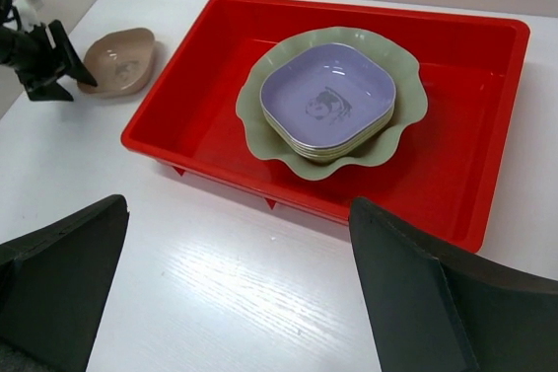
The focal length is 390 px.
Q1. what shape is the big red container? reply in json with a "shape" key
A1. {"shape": "rectangular"}

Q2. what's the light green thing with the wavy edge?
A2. a bowl

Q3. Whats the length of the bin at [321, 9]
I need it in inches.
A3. 16.9

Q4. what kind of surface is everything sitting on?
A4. a shiny white tabletop

